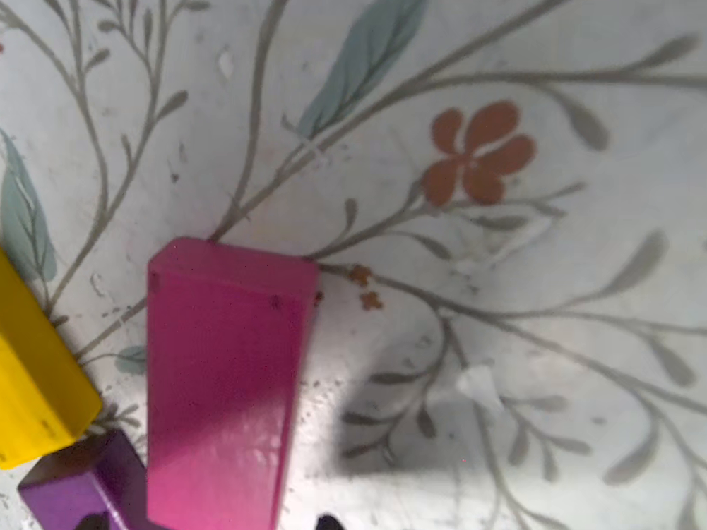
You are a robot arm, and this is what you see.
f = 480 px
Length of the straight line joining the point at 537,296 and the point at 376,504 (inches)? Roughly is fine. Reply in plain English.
Straight-line distance, the point at 537,296 to the point at 376,504: 2 inches.

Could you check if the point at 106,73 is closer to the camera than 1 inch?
no

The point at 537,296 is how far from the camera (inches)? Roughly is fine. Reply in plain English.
The distance between the camera and the point at 537,296 comes out to 4 inches.

